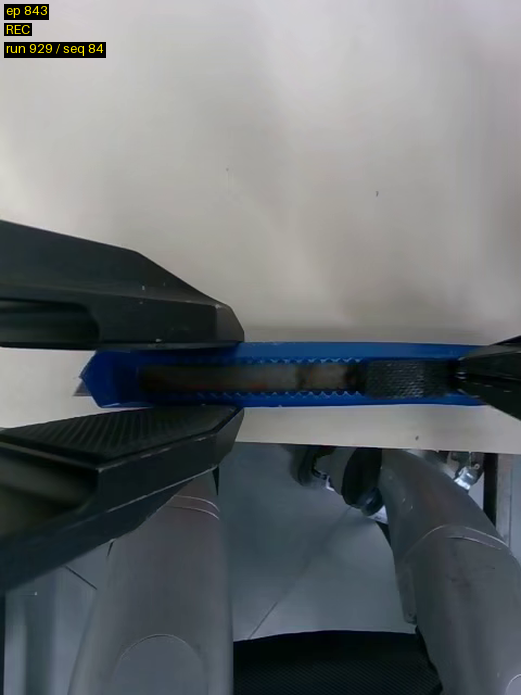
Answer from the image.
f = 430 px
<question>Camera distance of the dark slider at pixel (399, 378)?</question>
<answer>Maybe 9.6 centimetres.</answer>
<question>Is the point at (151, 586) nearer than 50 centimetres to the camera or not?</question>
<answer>Yes</answer>
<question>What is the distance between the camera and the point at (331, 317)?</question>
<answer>Estimated at 11.0 centimetres.</answer>
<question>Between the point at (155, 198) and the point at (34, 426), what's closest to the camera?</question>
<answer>The point at (34, 426) is nearer the lens.</answer>
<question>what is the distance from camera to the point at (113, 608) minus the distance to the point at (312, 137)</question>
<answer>17.0 centimetres, approximately.</answer>
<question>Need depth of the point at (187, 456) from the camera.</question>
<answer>It's 7.0 centimetres away.</answer>
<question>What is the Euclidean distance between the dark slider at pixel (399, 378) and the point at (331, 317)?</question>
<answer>Around 2.4 centimetres, point to point.</answer>
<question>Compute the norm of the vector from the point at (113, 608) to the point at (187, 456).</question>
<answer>Looks like 27.4 centimetres.</answer>
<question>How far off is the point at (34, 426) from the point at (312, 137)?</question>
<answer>The distance is about 9.3 centimetres.</answer>
